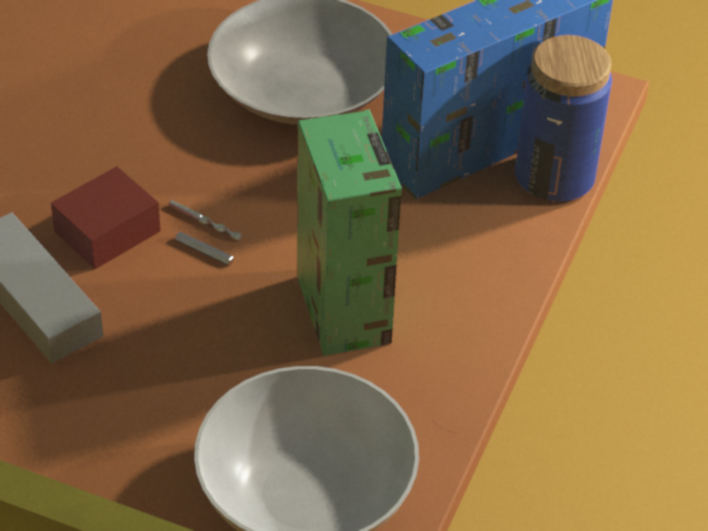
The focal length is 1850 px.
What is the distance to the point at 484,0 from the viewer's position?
1643 mm

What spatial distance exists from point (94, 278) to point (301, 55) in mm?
346

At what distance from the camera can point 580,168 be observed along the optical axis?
1.654m

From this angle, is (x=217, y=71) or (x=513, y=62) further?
(x=217, y=71)

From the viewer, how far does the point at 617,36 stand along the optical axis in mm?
2980

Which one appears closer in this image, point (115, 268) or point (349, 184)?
point (349, 184)

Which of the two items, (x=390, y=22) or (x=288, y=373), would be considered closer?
(x=288, y=373)

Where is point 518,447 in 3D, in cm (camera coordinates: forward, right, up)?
(240.0, 21.3, -23.6)

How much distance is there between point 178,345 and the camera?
155.6cm

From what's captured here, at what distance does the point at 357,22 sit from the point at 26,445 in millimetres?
566

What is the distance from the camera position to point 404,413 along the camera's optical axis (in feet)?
4.721

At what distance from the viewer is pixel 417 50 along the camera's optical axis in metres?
1.594

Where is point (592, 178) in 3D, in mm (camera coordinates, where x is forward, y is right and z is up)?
(1680, 217, 79)

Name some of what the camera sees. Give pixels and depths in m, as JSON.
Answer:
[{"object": "block", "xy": [105, 217], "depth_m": 1.607}, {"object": "jar", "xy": [563, 118], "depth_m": 1.606}]

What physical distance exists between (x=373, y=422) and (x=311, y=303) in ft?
0.482

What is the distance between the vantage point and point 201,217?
65.08 inches

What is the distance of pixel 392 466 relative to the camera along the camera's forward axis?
1443 mm

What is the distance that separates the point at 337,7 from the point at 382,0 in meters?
1.233
